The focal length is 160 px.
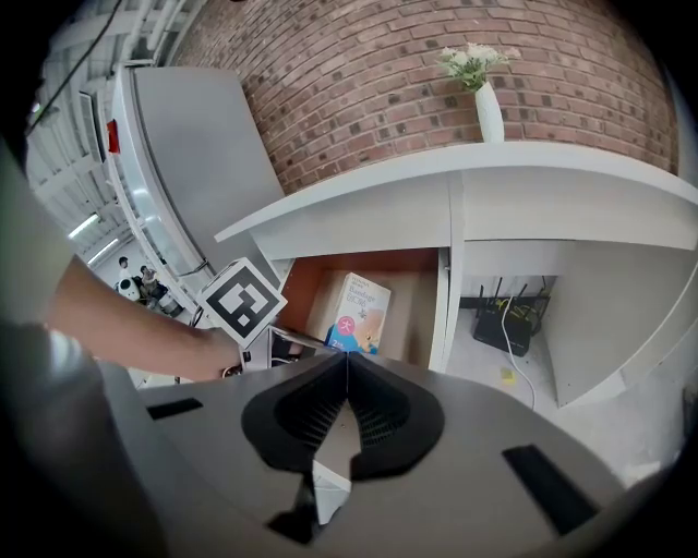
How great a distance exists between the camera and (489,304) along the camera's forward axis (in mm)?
538

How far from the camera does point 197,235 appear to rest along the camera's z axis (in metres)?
0.313

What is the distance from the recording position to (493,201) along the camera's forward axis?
0.088 m

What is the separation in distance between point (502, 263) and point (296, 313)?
1.924ft

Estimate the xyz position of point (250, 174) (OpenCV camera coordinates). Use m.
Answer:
(-0.323, -0.346, 0.435)

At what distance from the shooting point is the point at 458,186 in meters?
0.090

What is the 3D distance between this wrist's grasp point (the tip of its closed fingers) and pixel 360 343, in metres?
0.154

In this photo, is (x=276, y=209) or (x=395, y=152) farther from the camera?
(x=395, y=152)

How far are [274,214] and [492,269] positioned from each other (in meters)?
0.607

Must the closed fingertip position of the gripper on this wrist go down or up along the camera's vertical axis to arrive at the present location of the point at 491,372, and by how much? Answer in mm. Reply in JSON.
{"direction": "down", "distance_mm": 264}

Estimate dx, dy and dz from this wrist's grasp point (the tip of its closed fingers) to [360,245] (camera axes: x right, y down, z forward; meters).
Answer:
(0.017, -0.087, 0.047)

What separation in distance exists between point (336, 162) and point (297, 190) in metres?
0.204

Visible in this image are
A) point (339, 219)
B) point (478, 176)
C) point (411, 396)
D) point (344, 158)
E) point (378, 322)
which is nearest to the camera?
point (411, 396)

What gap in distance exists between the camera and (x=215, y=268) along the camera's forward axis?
14.09 inches

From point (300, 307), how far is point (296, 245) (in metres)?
0.132

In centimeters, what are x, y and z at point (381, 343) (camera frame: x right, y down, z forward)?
(5.1, 10.3, 25.8)

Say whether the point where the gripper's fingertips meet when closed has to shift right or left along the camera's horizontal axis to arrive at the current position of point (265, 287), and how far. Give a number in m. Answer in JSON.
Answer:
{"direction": "left", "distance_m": 0.095}

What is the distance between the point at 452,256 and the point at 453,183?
2.38 inches

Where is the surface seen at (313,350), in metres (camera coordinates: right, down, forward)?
(-0.045, 0.086, 0.194)

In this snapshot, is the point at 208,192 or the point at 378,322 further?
the point at 208,192

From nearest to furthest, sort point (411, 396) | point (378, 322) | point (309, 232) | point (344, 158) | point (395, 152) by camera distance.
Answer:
point (411, 396), point (309, 232), point (378, 322), point (395, 152), point (344, 158)

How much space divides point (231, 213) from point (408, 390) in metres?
0.548

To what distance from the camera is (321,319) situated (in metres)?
0.290

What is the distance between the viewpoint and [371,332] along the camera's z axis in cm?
25.8

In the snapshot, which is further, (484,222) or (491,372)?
(491,372)

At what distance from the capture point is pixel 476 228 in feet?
0.346

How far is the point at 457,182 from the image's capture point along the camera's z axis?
88 millimetres
